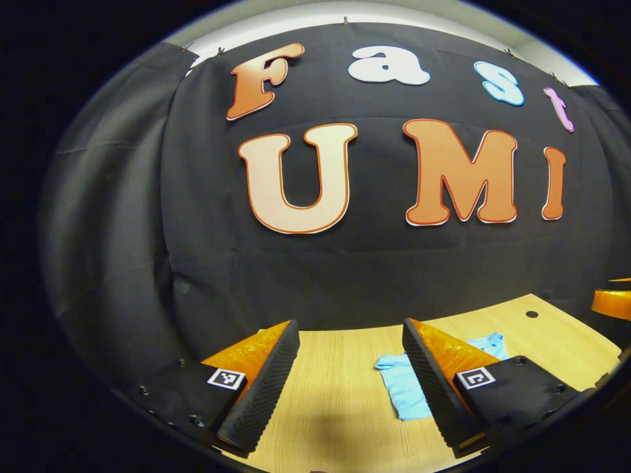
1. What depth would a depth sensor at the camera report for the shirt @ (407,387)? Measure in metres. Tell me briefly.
I'd say 0.328 meters.
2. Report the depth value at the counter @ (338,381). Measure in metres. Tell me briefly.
The camera is 0.409 meters from the counter @ (338,381).
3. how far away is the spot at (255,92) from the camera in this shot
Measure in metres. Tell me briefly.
About 0.493 meters.
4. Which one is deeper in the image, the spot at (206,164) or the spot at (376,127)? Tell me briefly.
The farther one is the spot at (206,164).
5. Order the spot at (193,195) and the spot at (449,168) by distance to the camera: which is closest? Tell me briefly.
The spot at (449,168) is in front.
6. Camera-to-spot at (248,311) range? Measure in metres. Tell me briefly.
That's 0.639 meters.
